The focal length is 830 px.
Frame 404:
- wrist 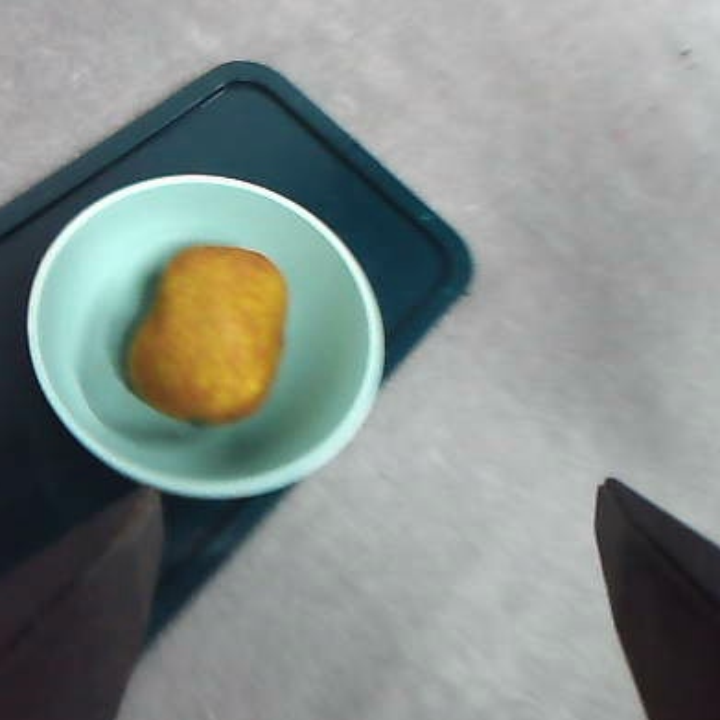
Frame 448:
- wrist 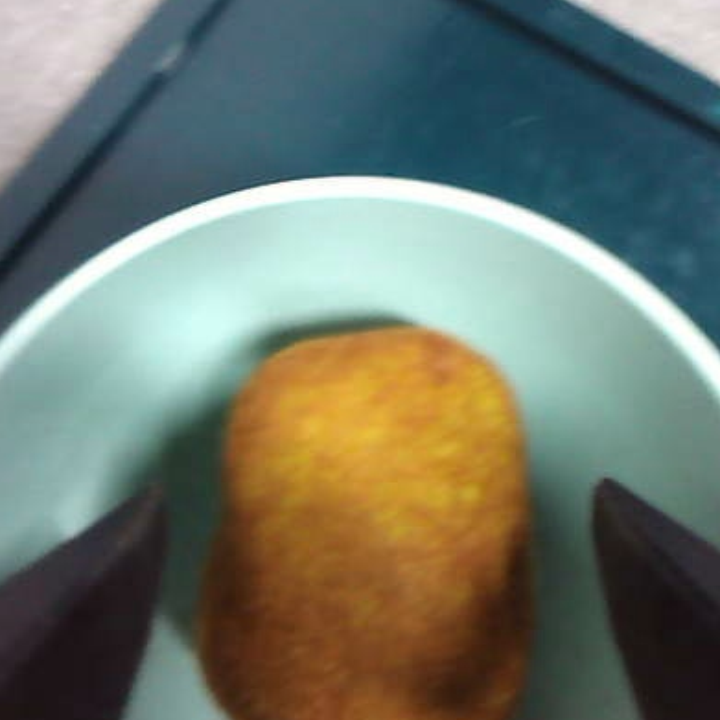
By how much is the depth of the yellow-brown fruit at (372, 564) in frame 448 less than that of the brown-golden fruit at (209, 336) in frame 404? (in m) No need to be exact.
0.18 meters.

